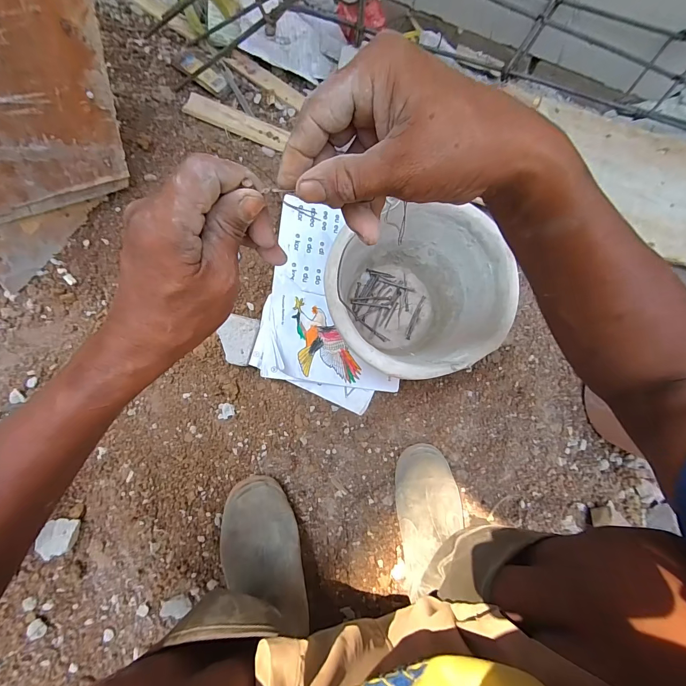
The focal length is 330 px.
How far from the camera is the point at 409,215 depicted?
476 millimetres

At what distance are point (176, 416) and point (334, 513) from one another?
0.299 meters

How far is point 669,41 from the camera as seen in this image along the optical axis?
23.00 inches

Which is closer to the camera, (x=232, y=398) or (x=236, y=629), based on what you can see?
(x=236, y=629)

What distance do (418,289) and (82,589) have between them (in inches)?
27.42

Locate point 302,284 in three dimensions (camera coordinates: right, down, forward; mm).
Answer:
(-67, -94, 547)

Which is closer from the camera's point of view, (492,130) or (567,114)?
(492,130)

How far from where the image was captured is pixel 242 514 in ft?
1.522

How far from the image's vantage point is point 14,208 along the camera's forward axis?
1.373 feet

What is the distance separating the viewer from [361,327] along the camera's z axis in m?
0.571

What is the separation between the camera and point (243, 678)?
8.86 inches

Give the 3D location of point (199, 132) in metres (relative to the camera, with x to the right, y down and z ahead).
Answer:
(-0.240, -0.351, 0.563)

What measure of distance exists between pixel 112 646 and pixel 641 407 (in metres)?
0.722

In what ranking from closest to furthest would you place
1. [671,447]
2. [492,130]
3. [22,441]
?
[492,130] → [22,441] → [671,447]

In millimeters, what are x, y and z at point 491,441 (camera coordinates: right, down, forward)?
(261, 176, 587)

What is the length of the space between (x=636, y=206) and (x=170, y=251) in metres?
0.722

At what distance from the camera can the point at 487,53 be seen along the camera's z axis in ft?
2.167

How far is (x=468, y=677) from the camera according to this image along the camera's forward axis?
183mm

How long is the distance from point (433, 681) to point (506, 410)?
48.3cm

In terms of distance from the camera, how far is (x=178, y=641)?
0.813 ft

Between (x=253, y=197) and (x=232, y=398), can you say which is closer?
(x=253, y=197)

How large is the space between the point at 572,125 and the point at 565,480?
63.4 centimetres

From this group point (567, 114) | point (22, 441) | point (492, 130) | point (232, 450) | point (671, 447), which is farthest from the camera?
point (567, 114)
